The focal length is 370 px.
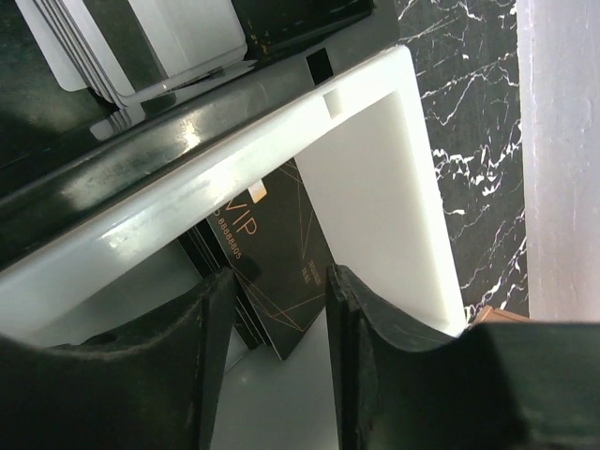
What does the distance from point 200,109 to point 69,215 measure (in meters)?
0.031

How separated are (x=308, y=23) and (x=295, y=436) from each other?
14.5 centimetres

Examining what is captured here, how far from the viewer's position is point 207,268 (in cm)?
14.9

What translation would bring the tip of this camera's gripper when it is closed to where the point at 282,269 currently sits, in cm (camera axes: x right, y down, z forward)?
(0.0, 0.1, 1.4)

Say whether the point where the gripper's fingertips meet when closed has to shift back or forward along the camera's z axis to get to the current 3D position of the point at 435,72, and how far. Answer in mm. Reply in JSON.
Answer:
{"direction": "forward", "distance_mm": 100}

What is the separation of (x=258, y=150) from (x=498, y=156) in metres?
0.310

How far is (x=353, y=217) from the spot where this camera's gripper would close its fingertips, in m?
0.038

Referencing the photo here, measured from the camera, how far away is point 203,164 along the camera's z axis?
2.92 inches

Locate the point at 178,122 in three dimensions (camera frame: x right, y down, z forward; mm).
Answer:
(-24, -20, 71)

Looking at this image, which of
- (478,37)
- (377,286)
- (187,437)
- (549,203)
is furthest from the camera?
(549,203)

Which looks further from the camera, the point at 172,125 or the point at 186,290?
the point at 186,290

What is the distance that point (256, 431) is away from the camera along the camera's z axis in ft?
0.477

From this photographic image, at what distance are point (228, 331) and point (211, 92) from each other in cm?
9.5

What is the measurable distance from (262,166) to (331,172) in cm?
7.0

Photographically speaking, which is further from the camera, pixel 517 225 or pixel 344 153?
pixel 517 225

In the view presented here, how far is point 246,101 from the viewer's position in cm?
7.9

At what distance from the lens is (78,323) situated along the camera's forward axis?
0.132 m

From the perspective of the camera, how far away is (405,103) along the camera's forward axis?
0.111m

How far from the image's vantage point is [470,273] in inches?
12.84

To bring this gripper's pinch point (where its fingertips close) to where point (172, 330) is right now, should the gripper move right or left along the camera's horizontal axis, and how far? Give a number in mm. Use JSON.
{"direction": "left", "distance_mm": 19}

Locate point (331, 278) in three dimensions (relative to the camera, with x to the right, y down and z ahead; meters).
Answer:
(0.011, 0.018, 0.131)

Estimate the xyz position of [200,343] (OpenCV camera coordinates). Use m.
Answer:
(-0.027, 0.031, 0.099)

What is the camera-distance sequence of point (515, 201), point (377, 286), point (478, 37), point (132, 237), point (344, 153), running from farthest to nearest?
point (515, 201), point (478, 37), point (377, 286), point (344, 153), point (132, 237)

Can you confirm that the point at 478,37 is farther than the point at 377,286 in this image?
Yes

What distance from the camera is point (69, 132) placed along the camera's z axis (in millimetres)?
122

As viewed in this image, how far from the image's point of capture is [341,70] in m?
0.094

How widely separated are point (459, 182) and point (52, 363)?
0.978 feet
